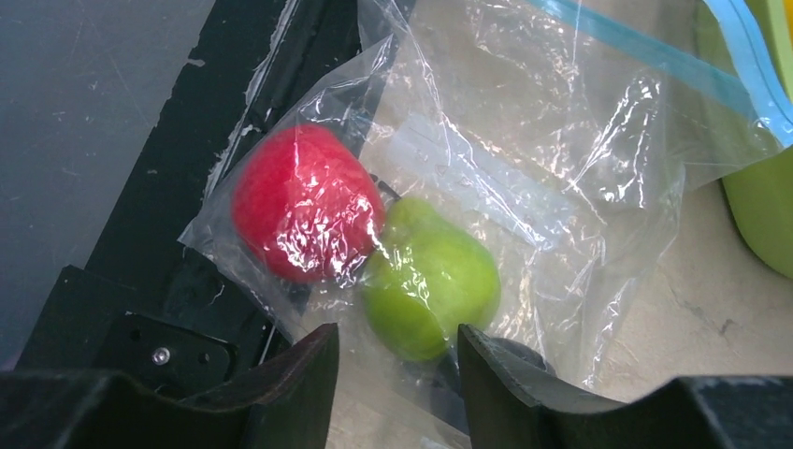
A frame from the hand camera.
**Question:** Were the photo printed and hung upside down on a wall, which of the green pear or the red apple would be seen nearer the floor?
**Answer:** The red apple

**Question:** If the photo were cut vertically halfway between the red apple and the green pear, would the red apple be on the right or left piece?
**Answer:** Left

**Question:** A curtain is raised over the photo from its bottom edge. Which of the green pear or the red apple gets covered first?
**Answer:** The green pear

**Question:** Scanning the image from left to right, is the green pear passed before the red apple?
**Answer:** No

